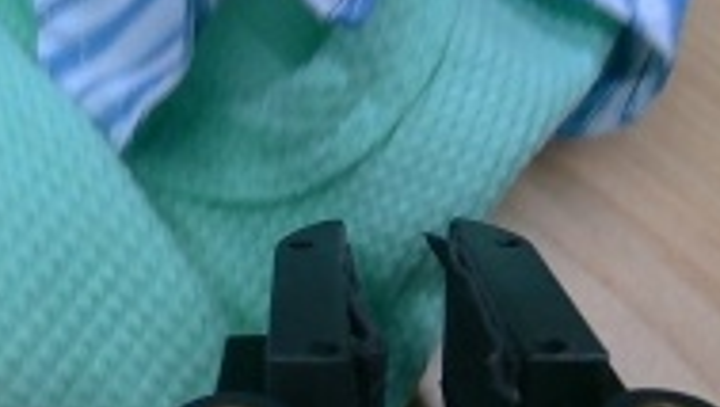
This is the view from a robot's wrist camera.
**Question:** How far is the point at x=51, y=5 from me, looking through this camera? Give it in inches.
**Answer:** 3.9 in

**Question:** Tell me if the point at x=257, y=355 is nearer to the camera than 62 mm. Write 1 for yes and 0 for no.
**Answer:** 0

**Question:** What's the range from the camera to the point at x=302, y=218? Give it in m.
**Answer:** 0.105 m

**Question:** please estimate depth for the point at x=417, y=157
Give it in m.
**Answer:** 0.106 m

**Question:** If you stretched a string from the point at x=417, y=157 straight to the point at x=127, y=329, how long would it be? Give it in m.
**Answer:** 0.042 m

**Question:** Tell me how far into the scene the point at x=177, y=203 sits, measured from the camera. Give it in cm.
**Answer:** 10.4 cm

